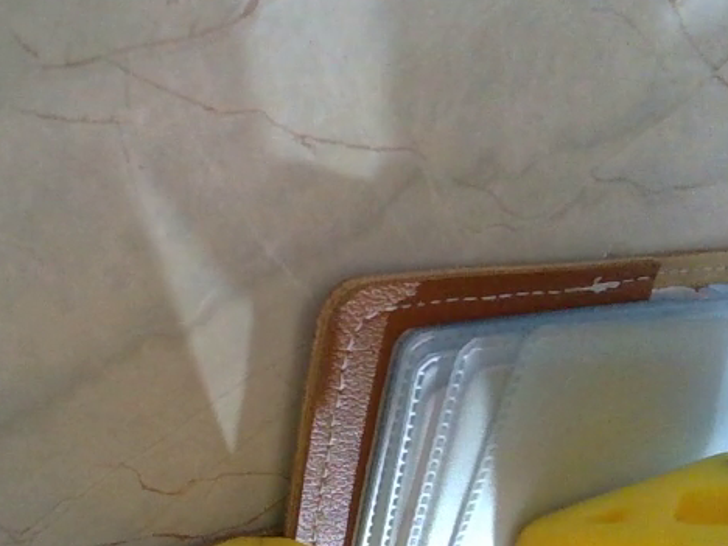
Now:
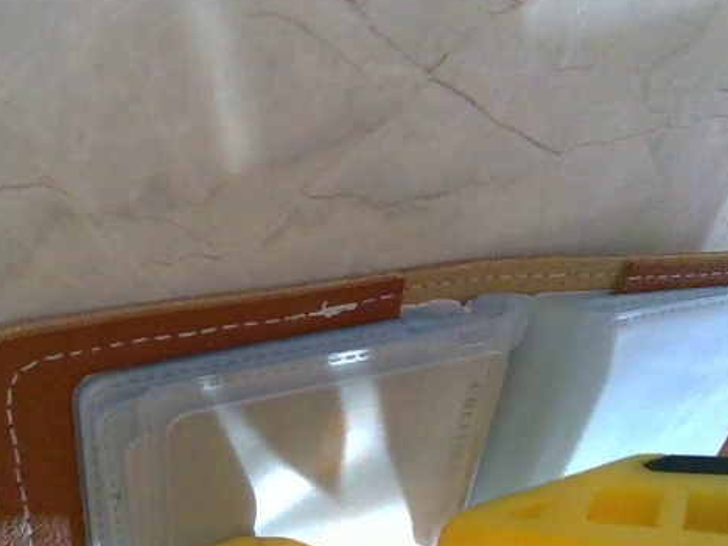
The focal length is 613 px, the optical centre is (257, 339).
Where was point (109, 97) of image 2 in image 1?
[477, 75]
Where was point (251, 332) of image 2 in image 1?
[535, 301]
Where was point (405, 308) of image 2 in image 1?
[653, 291]
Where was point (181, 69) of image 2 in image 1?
[533, 55]
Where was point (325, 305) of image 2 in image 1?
[597, 281]
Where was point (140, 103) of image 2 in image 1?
[497, 83]
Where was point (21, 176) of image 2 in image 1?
[397, 140]
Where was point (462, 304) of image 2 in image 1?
[696, 291]
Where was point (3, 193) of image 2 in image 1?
[381, 154]
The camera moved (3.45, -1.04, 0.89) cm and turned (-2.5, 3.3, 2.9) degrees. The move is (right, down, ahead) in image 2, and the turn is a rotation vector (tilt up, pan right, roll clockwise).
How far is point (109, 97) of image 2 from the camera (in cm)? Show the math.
Match in image 1: (477, 75)
Lens distortion: small
With the camera's turn undone = (477, 75) rotated by (2.5, -3.3, -2.9) degrees = (428, 38)
Parallax in x = 428 - 109 = 319 px
Pixels from centre = 428 - 257 = 171 px
Depth = (focal length * move right - pixels from centre * move ahead) / parallax = (613 * 3.45 - 171 * 0.89) / 319 = (2114.85 - 152.19) / 319 = 1962.66 / 319 = 6.2 cm
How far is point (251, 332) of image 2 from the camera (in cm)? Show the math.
Match in image 1: (535, 301)
Lens distortion: small
With the camera's turn undone = (535, 301) rotated by (2.5, -3.3, -2.9) degrees = (492, 262)
Parallax in x = 492 - 251 = 241 px
Pixels from centre = 492 - 257 = 235 px
Depth = (focal length * move right - pixels from centre * move ahead) / parallax = (613 * 3.45 - 235 * 0.89) / 241 = (2114.85 - 209.15) / 241 = 1905.7 / 241 = 7.9 cm
